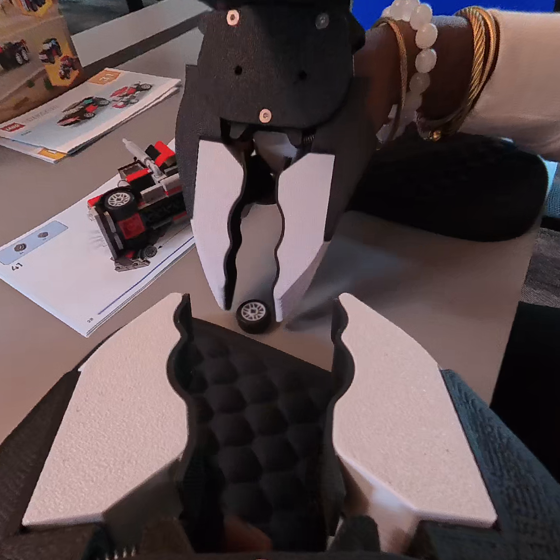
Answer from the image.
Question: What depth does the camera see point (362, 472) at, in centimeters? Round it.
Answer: 6

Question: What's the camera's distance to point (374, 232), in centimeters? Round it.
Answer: 29

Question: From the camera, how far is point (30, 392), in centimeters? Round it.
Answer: 20

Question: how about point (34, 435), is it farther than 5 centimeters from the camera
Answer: yep

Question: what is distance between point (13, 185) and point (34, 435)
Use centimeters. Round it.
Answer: 37

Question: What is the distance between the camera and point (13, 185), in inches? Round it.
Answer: 14

